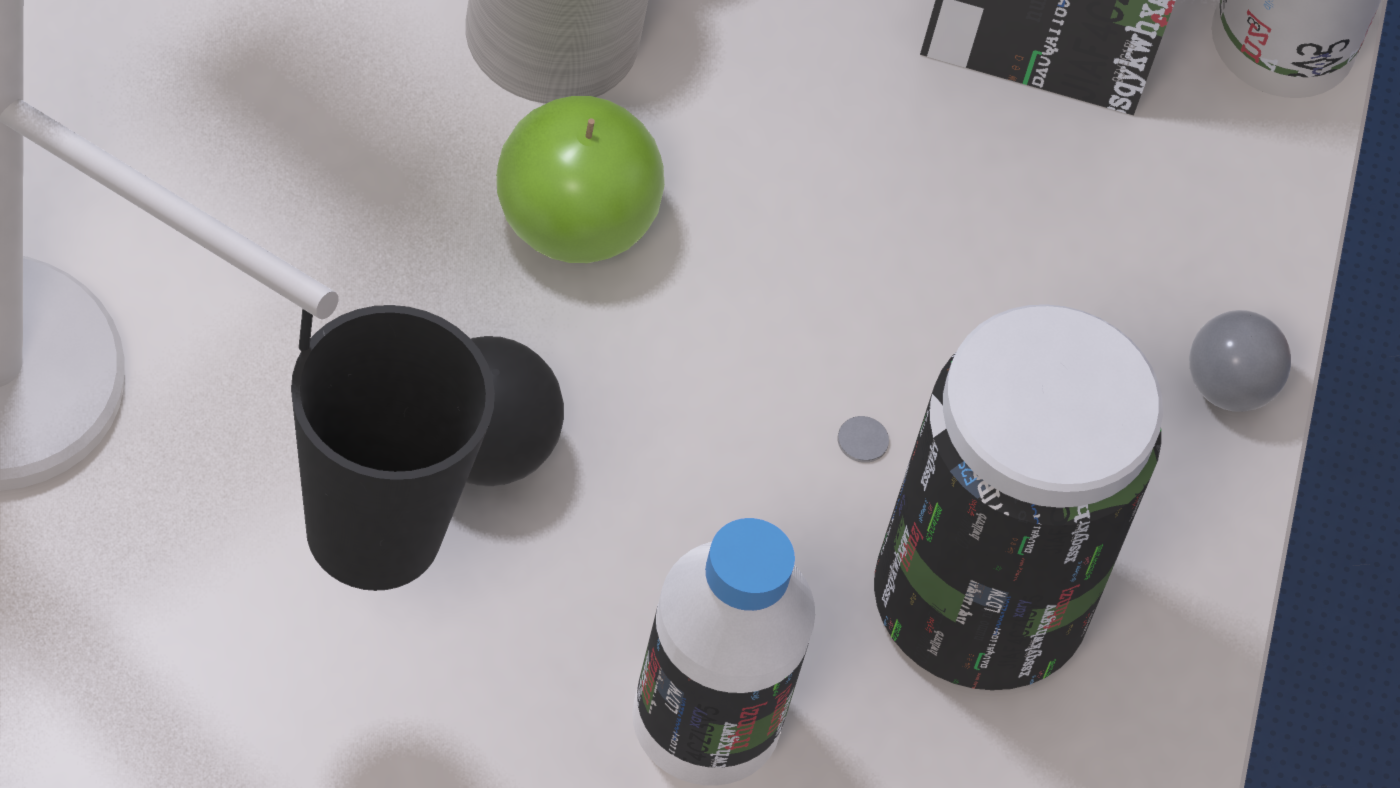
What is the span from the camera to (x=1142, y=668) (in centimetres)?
174.9

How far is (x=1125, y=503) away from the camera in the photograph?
1.630 meters

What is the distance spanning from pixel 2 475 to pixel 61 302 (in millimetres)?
78

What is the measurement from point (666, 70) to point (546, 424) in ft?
0.679

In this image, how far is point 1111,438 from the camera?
162.0 centimetres

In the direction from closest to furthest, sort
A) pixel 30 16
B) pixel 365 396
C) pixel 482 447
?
pixel 365 396
pixel 482 447
pixel 30 16

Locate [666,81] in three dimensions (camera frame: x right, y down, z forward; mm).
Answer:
(-14, -126, 1862)

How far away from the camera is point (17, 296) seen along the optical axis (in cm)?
168.9

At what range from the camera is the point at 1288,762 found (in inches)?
108.25

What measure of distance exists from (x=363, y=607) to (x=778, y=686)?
173 millimetres

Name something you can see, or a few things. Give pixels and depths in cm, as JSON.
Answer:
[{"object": "ball", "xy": [1240, 360], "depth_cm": 178.3}, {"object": "bottle", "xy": [724, 655], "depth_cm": 162.2}]

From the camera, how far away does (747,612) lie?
1.614 m

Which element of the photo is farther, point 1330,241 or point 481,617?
point 1330,241

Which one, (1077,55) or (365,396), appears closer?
(365,396)

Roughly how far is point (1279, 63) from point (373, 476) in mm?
526

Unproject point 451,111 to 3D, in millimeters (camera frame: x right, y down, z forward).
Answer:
(-99, -113, 1841)

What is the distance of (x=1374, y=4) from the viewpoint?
1.858 meters

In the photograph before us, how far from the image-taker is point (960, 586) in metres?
1.672
